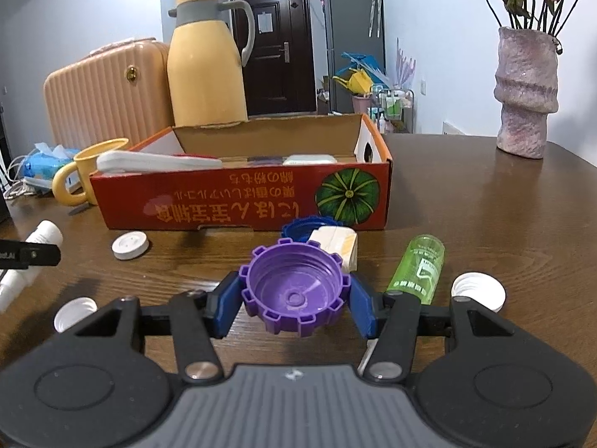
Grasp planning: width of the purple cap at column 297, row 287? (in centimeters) To fit around the purple cap at column 297, row 287, the fingers should spread 4.3 centimeters.
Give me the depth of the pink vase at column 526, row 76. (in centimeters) The camera depth at the pink vase at column 526, row 76 is 39.3 centimeters.
